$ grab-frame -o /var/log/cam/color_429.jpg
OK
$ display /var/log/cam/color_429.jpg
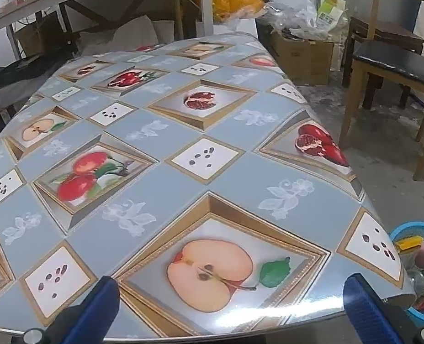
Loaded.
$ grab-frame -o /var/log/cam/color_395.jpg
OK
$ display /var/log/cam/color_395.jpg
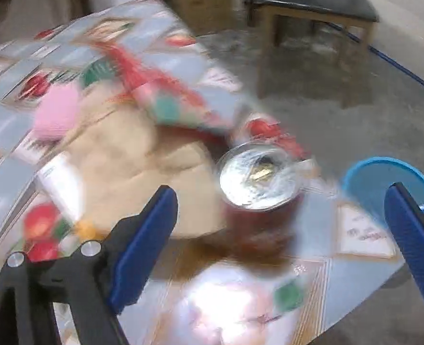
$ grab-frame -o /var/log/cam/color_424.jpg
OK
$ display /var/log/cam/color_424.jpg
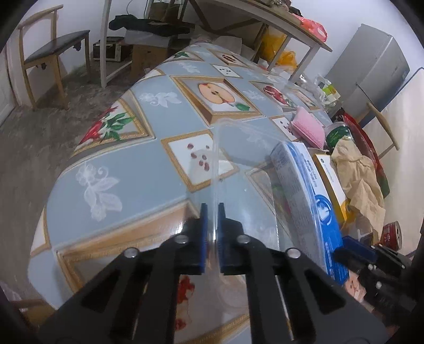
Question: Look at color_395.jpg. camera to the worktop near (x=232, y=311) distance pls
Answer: 23.2 centimeters.

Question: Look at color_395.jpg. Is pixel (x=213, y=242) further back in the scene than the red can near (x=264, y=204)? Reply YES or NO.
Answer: YES.

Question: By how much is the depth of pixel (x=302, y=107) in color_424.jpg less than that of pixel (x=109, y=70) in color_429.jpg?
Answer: 30.0 centimeters.

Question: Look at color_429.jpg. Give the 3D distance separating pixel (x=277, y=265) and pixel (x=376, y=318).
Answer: 14.4 centimeters.

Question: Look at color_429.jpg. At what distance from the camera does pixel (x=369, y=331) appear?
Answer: 7.3 centimeters.

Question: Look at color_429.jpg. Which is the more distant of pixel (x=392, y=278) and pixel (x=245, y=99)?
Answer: Pixel (x=245, y=99).

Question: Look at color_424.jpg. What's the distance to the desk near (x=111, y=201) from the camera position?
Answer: 11.6 centimeters.

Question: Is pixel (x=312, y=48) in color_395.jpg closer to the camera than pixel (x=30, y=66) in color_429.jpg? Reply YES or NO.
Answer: NO.

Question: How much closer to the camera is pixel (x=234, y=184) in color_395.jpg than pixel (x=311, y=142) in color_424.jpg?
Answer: 6.7 centimeters.

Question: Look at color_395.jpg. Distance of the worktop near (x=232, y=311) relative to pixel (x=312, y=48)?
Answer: 145.8 centimeters.

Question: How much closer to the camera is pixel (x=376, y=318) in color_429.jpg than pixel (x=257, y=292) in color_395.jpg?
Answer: 17.1 centimeters.

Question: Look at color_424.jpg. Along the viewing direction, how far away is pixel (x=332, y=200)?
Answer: 18.7 centimeters.

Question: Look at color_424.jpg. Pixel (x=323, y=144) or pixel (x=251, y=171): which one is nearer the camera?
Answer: Pixel (x=251, y=171).

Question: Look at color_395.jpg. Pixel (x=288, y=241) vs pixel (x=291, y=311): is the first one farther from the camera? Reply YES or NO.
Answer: YES.

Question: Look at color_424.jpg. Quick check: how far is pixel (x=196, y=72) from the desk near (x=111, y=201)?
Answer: 28.7 centimeters.

